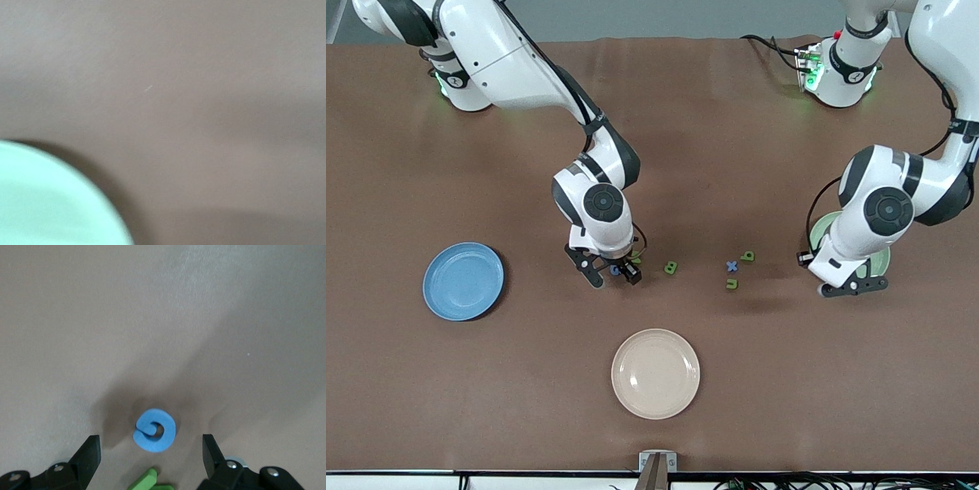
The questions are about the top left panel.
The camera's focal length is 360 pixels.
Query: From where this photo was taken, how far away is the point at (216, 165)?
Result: Estimated at 24.9 cm.
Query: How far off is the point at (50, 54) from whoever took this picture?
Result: Estimated at 25.0 cm.
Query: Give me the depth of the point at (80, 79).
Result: 25.0 cm.
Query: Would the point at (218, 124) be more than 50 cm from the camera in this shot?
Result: No
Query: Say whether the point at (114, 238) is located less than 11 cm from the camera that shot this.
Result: No
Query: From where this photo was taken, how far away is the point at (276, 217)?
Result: Close to 25.0 cm.
